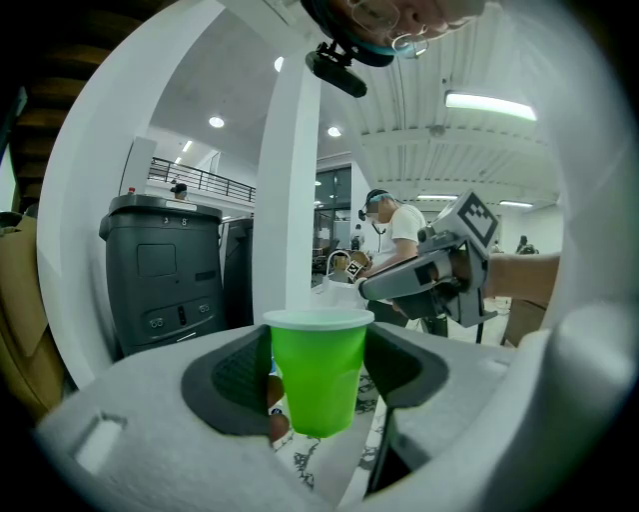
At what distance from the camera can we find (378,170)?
283.4cm

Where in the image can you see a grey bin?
(161, 269)

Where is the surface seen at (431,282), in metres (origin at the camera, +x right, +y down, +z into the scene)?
(0.117, 0.030, 0.136)

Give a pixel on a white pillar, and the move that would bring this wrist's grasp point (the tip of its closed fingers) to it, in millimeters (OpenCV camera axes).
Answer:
(291, 199), offset (-132, -285, 501)

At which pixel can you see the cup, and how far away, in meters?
(318,372), 0.066 meters

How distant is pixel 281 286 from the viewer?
0.645 metres

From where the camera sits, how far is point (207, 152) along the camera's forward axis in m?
3.886

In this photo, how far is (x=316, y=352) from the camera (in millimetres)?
66

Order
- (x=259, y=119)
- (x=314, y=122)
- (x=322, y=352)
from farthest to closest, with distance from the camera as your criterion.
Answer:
(x=259, y=119) → (x=314, y=122) → (x=322, y=352)

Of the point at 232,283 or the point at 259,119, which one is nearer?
the point at 232,283

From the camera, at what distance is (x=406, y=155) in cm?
225.6

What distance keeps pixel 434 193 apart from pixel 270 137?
452.9 cm

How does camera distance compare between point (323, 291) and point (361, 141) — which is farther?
point (361, 141)

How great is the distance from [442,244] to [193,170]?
631.4 centimetres

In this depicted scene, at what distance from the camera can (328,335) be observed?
2.63 inches

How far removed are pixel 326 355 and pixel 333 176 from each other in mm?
5905

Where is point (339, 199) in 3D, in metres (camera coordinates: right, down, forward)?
(0.689, -1.928, 5.112)

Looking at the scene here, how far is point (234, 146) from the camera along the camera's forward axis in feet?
13.332

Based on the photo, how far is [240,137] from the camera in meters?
3.742

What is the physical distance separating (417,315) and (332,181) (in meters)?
5.746
